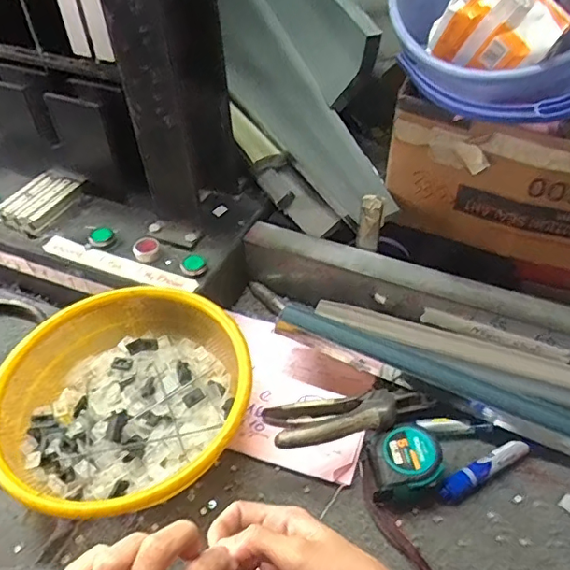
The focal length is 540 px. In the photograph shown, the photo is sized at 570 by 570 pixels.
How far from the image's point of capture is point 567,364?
1.785ft

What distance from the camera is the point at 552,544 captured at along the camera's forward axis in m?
0.456

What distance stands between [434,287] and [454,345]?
6.6cm

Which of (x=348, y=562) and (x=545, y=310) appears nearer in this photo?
(x=348, y=562)

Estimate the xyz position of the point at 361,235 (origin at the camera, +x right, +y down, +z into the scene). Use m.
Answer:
(0.088, -0.056, 0.610)

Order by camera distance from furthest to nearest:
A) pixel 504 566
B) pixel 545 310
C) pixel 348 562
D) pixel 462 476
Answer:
pixel 545 310, pixel 462 476, pixel 504 566, pixel 348 562

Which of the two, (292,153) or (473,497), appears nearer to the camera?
(473,497)

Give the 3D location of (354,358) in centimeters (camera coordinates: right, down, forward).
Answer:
(7.1, 7.4, 53.4)

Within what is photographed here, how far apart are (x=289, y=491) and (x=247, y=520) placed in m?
0.171

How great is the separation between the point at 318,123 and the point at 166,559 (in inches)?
20.44

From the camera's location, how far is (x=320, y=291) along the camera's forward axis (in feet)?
2.064

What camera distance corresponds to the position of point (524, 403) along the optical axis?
51.6 cm

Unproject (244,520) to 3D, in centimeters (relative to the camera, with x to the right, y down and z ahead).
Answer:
(-2.5, 15.0, 34.1)

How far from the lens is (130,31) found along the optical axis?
477 millimetres

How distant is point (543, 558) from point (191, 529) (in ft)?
1.117

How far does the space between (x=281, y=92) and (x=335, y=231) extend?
0.186 m

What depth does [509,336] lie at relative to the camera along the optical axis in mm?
559

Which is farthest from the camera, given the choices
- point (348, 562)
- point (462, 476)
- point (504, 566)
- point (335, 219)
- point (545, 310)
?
point (335, 219)

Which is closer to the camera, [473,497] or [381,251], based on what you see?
[473,497]

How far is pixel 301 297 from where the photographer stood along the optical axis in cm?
64.4

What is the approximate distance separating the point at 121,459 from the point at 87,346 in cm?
15.1

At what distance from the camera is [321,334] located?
0.537m

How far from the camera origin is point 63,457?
1.642 feet
